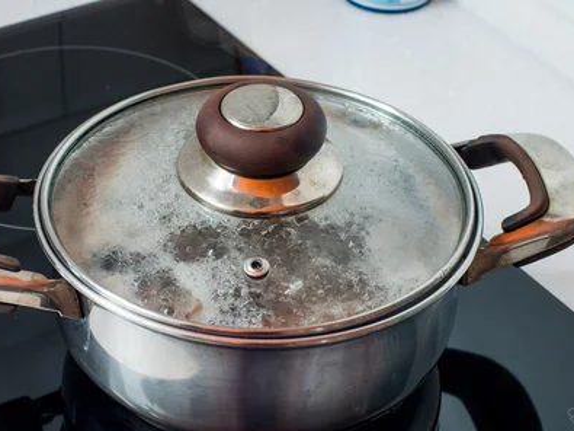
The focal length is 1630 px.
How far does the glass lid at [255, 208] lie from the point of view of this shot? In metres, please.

0.754m from the camera.

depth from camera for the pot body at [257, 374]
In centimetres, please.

It's 72.1cm away.

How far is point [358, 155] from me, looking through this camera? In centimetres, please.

The depth is 80.9cm.

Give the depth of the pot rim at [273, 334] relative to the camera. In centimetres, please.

70.3cm.

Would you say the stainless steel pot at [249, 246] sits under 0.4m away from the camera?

No.

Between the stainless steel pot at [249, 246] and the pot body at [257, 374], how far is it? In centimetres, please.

approx 6.3cm

